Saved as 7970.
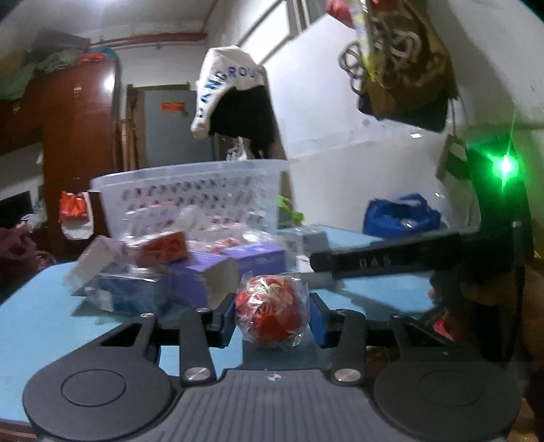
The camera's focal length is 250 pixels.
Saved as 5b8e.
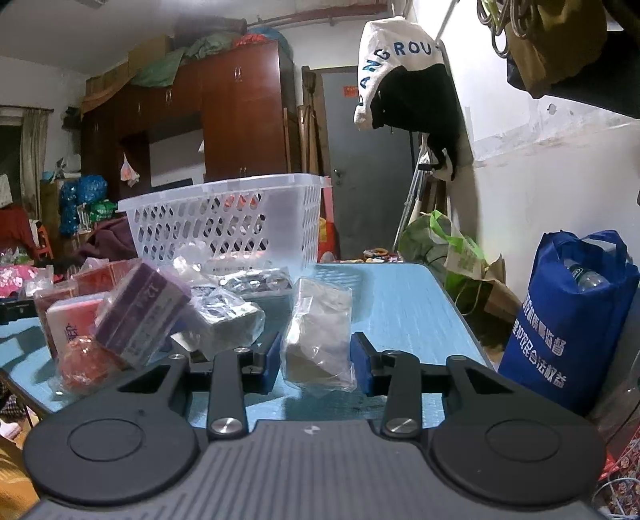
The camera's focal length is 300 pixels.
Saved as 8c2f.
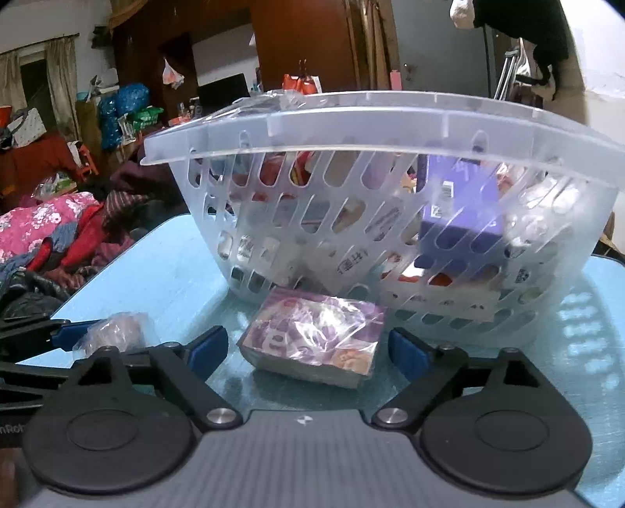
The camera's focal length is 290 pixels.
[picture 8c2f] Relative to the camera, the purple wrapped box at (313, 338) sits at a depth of 0.4 ft.
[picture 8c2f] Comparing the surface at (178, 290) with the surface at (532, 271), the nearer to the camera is the surface at (532, 271).
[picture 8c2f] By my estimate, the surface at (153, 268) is 0.9 ft from the camera.
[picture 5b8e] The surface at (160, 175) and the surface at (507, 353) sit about 11.8 ft from each other.
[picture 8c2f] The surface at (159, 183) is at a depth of 2.7 ft.
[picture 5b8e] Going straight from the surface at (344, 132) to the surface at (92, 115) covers 9.9 ft.
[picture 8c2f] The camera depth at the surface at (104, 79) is 7.4 ft.
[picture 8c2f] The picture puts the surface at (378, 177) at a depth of 0.4 ft.
